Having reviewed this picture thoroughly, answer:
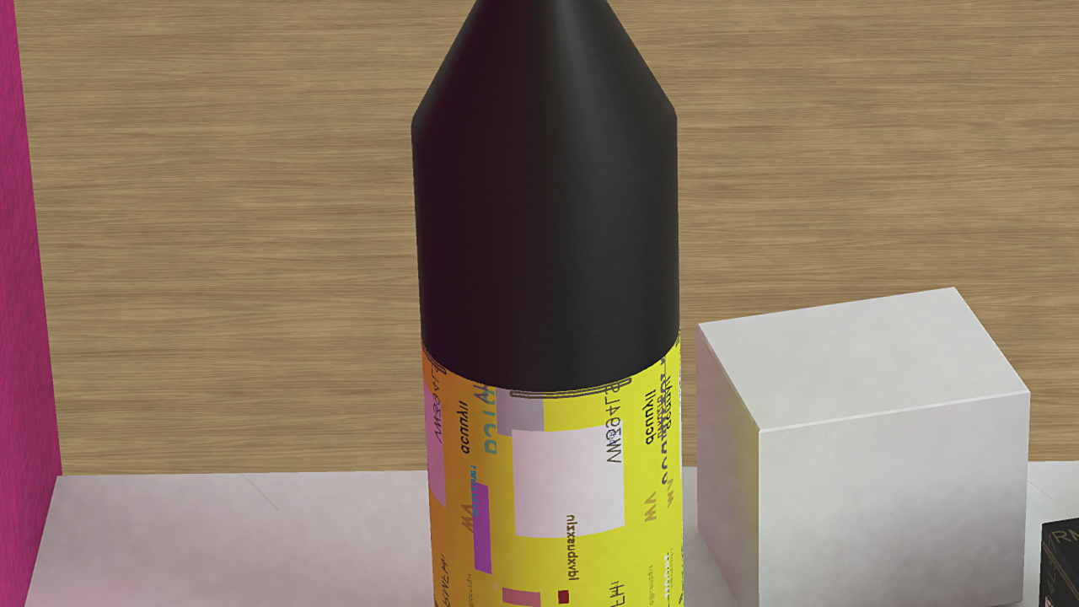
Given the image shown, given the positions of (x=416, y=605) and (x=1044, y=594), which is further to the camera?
(x=416, y=605)

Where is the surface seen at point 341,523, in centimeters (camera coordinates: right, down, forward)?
(-7.7, 8.5, 149.1)

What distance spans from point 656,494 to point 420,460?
141.3cm

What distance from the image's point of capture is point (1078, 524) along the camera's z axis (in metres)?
1.333

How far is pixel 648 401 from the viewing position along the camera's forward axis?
4.210 feet

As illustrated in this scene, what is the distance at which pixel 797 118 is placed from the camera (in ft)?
10.425

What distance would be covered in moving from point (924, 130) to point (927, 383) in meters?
1.777

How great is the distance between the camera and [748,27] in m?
3.339

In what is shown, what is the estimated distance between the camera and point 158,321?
9.517 feet

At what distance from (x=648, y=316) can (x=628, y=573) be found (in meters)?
0.096

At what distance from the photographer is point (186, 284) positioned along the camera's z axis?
2.952 m

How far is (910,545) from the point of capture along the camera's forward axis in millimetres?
1403

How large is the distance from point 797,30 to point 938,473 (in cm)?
196.3

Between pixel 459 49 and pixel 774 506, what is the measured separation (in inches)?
9.21

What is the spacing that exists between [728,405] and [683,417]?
1.351m

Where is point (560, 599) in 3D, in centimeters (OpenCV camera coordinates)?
(0.7, 10.1, 130.4)

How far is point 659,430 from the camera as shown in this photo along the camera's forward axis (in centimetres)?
129.4

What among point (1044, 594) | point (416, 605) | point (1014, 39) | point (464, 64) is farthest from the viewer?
point (1014, 39)

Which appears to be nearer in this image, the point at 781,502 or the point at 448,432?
the point at 448,432

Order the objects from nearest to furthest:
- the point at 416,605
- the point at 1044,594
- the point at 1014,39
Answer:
the point at 1044,594
the point at 416,605
the point at 1014,39

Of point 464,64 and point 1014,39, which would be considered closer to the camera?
point 464,64

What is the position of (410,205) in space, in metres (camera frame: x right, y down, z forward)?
(-0.103, -0.078, 3.059)

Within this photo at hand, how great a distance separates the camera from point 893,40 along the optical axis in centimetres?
330.8
